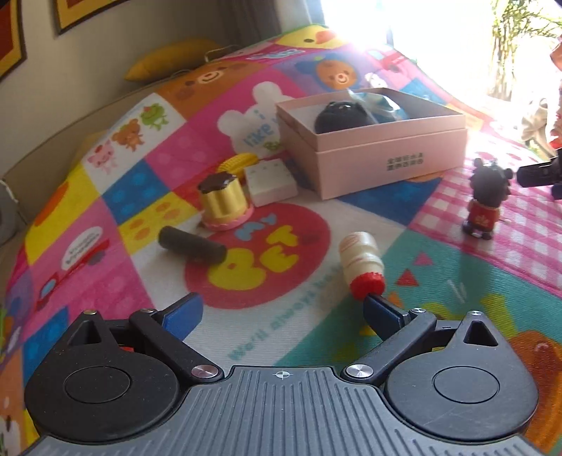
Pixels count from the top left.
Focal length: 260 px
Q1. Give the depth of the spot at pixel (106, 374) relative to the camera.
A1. about 5.0 cm

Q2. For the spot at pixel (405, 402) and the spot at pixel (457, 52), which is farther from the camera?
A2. the spot at pixel (457, 52)

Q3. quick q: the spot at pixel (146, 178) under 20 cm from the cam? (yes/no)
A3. no

